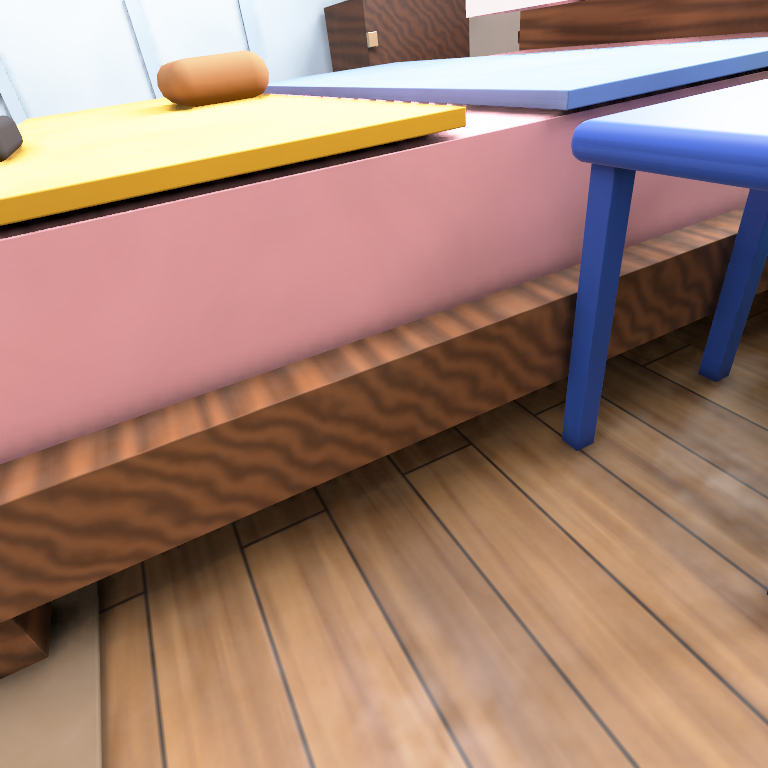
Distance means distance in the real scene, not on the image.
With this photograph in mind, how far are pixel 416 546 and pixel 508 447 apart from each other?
23.9cm

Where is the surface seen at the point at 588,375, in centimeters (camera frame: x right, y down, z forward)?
(28.7, -1.2, 70.6)

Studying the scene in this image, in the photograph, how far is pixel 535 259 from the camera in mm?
719

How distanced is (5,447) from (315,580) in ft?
1.24

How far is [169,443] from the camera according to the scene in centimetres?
51.5

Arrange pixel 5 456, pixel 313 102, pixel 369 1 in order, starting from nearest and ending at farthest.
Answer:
pixel 5 456
pixel 313 102
pixel 369 1

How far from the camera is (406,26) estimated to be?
2.08 metres

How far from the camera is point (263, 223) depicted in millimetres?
524

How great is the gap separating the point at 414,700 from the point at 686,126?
2.030 feet

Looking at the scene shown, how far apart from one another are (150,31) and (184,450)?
2.29 metres

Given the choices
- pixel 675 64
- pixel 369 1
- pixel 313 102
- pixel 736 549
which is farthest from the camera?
pixel 369 1

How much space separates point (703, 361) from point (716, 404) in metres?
0.09

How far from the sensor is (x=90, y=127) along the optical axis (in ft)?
3.17

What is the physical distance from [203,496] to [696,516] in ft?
2.05

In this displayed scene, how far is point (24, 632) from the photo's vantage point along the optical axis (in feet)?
1.85

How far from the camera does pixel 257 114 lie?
0.78 meters

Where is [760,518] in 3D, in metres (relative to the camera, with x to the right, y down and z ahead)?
(0.486, 0.174, 0.649)

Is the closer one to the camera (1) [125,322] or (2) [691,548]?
(1) [125,322]

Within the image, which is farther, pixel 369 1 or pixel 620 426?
pixel 369 1

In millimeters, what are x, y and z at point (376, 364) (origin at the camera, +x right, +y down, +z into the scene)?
(-9, -23, 592)

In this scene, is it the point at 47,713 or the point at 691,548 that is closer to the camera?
the point at 47,713

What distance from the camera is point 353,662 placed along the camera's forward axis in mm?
557

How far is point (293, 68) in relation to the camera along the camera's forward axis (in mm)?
2361
